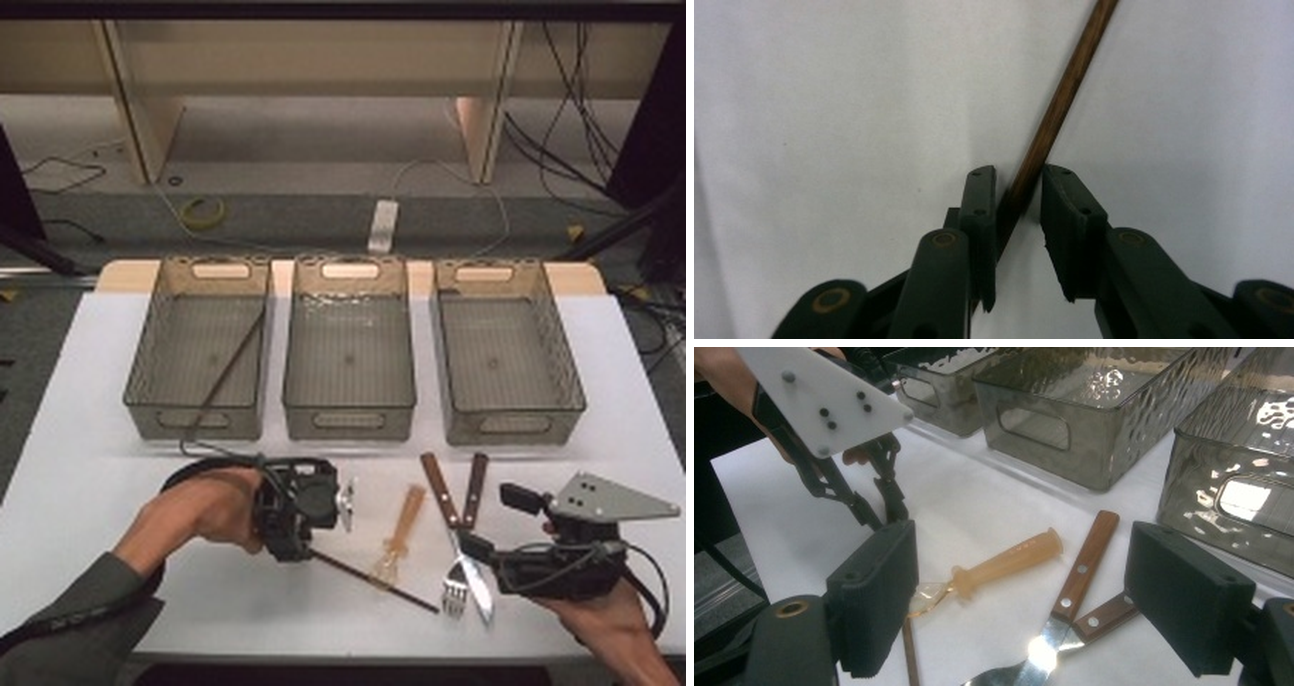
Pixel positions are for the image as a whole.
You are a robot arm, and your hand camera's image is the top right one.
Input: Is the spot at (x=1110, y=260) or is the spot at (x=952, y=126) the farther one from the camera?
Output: The spot at (x=952, y=126)
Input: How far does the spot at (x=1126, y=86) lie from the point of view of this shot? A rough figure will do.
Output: 10 centimetres
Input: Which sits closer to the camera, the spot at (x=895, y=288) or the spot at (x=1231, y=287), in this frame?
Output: The spot at (x=895, y=288)
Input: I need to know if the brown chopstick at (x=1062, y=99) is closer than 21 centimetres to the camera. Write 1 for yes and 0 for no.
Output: 1
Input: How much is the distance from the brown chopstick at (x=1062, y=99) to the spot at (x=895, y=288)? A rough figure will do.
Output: 8 centimetres
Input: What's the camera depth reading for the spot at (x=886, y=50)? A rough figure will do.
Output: 10 centimetres
